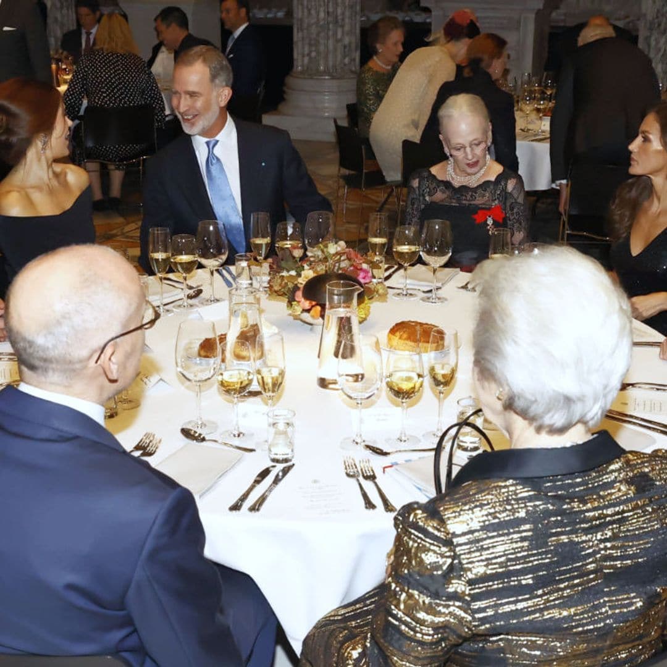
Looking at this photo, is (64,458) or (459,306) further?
(459,306)

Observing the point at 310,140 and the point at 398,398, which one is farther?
the point at 310,140

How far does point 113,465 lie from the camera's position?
4.94 ft

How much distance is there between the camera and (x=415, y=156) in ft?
17.5

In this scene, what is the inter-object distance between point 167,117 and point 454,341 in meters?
6.17

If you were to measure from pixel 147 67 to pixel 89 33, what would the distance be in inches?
80.6

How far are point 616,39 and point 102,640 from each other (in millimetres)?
5490

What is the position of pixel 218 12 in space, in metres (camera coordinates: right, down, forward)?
(-1.42, -3.99, 11.59)

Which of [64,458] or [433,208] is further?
[433,208]

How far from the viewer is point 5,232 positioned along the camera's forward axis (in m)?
3.56

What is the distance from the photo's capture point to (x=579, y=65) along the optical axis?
5953mm

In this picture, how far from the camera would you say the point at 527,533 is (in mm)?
1404

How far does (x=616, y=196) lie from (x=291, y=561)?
256 cm

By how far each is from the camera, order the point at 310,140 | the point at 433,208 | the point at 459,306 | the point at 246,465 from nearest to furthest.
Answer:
1. the point at 246,465
2. the point at 459,306
3. the point at 433,208
4. the point at 310,140

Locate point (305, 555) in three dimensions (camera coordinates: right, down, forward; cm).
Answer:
(-6, 45, 187)

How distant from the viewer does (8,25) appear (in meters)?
7.09

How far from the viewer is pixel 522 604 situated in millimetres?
1398

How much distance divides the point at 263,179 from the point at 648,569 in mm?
2855

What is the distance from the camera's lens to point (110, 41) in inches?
320

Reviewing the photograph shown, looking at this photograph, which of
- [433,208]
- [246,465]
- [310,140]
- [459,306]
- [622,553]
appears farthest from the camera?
[310,140]

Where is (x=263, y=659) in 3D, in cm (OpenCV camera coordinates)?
(-16, 72, 206)

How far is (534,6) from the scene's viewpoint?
10.3 metres

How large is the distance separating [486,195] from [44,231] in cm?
178
